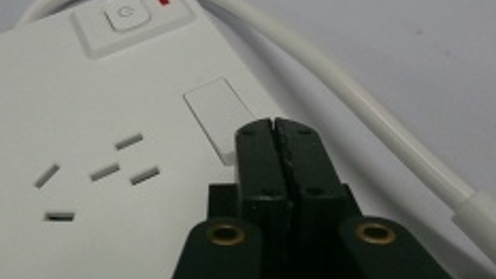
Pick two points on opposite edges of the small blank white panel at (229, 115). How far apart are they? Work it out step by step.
Actual span ≈ 1.3 cm
Edge pixels: (205, 131), (245, 106)
Span in pixels = √((245 - 205)² + (131 - 106)²) = 47 px
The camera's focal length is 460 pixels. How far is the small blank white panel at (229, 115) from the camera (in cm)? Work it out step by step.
Depth = focal length × actual span / span in pixels = 460 × 1.3 / 47 = 12.7 cm
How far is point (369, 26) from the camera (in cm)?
18.4
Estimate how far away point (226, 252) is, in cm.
6.7
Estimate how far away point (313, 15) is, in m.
0.191
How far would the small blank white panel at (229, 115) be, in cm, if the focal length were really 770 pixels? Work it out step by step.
Depth = focal length × actual span / span in pixels = 770 × 1.3 / 47 = 21.3 cm
